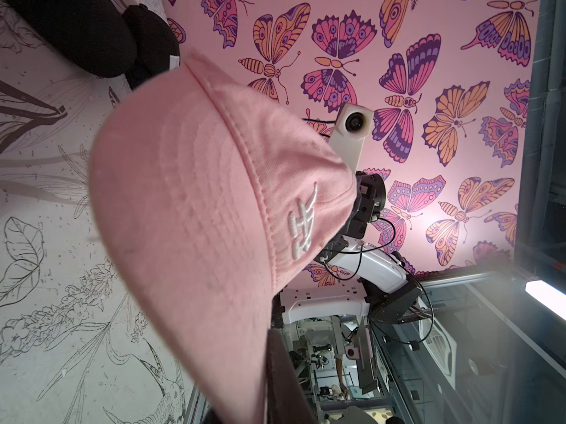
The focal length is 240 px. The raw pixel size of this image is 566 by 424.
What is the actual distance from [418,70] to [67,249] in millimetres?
843

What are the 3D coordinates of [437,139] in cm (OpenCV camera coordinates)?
(44.9, -20.2, 74.8)

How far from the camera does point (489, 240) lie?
0.868 m

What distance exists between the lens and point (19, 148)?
0.186 m

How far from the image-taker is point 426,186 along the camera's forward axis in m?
0.798

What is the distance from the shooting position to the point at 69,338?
203 mm

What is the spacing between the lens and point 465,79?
695 mm

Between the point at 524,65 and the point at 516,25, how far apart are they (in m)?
0.097

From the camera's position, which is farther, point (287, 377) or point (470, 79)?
point (470, 79)

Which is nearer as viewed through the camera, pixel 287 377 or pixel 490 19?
pixel 287 377

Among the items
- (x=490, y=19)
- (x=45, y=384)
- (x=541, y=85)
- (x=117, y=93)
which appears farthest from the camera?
(x=541, y=85)

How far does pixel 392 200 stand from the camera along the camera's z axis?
0.815 m

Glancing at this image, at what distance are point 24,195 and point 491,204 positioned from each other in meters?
1.086

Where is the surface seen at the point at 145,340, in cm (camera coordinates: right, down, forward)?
(-18.3, 16.0, 30.0)

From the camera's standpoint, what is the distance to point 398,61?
0.674m

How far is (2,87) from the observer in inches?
7.05

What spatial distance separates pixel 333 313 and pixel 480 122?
26.04 inches
